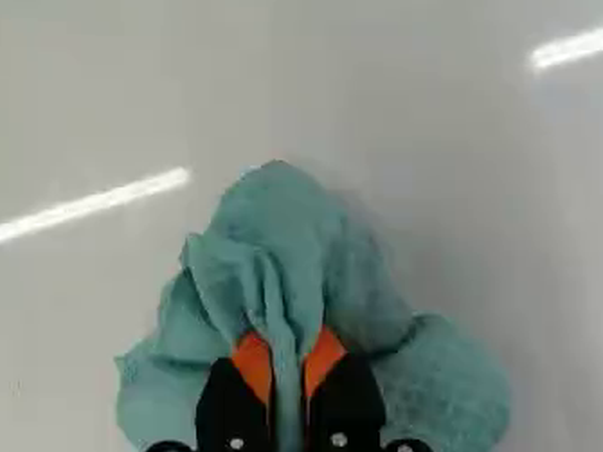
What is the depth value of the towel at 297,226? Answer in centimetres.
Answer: I'd say 16.0 centimetres.
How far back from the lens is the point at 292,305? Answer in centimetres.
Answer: About 14.4 centimetres from the camera.
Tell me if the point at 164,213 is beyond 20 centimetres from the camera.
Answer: yes
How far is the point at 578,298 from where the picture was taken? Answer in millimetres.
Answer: 230 millimetres, roughly.
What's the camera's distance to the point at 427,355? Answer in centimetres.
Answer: It's roughly 16.4 centimetres from the lens.
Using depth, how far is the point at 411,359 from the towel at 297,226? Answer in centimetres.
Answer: My estimate is 6.7 centimetres.
